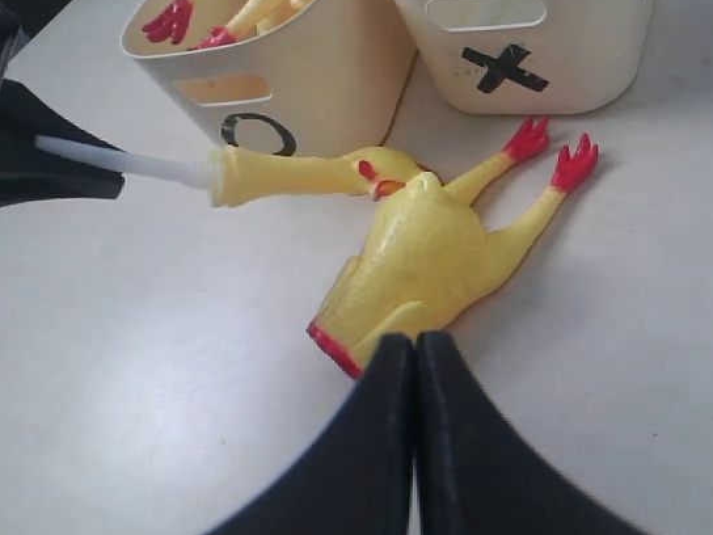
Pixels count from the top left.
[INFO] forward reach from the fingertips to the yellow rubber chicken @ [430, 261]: 230mm
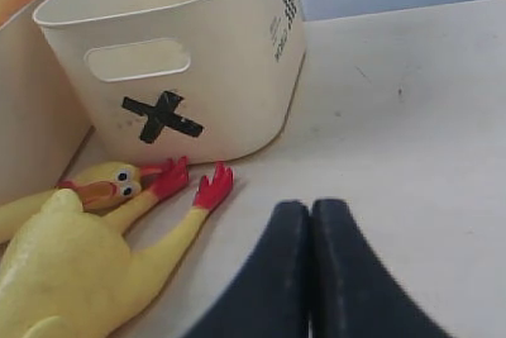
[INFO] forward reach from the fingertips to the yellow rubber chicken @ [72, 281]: 178mm
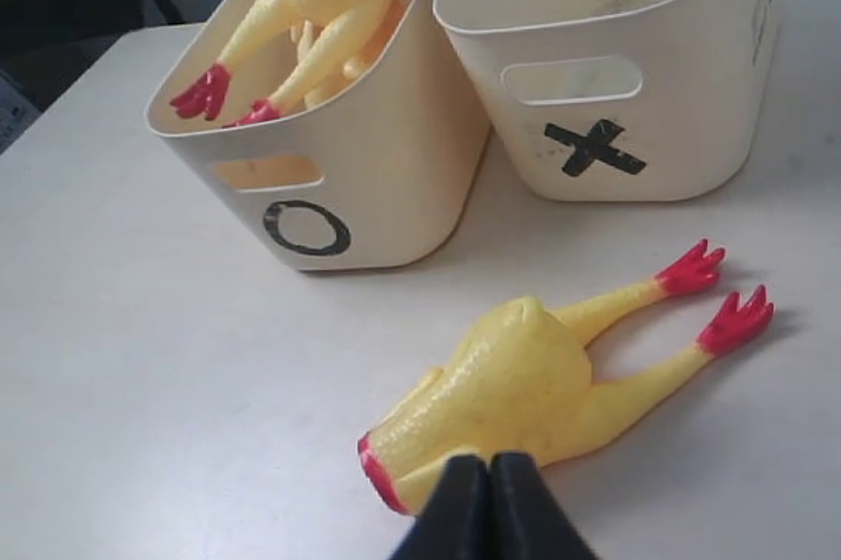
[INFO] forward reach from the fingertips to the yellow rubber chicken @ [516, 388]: 227mm
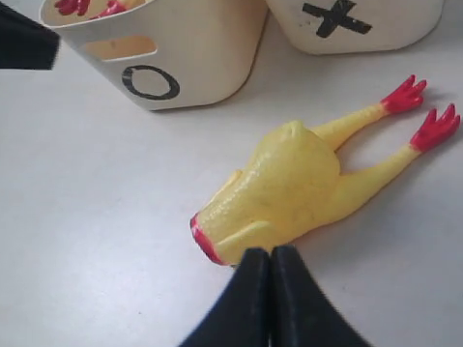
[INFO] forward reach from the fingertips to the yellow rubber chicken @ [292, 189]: 219mm
